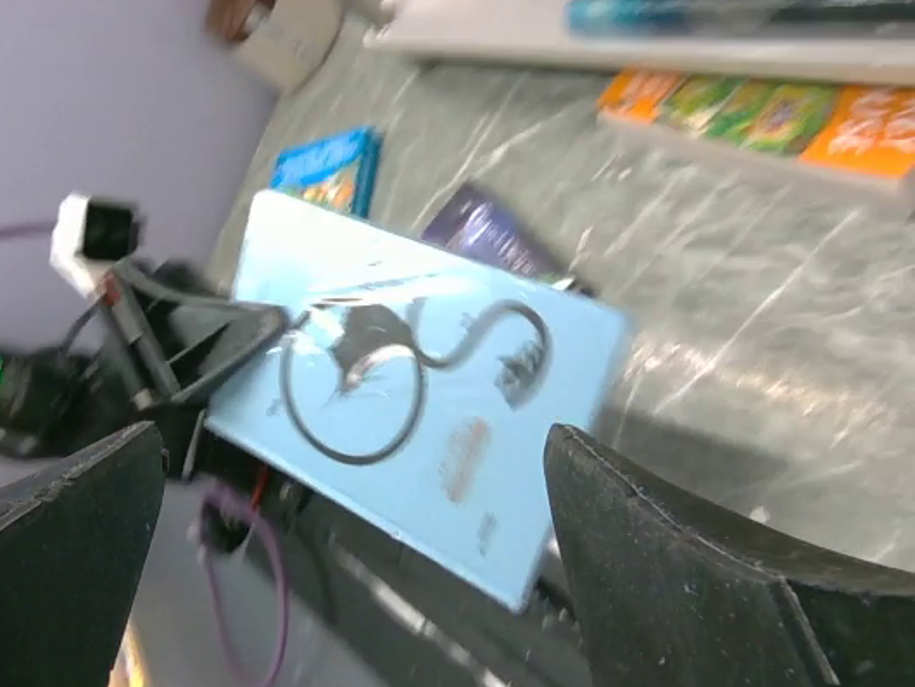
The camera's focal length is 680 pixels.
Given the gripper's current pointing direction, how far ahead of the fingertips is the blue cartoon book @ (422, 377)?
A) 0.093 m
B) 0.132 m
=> B
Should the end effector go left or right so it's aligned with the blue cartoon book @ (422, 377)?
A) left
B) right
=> B
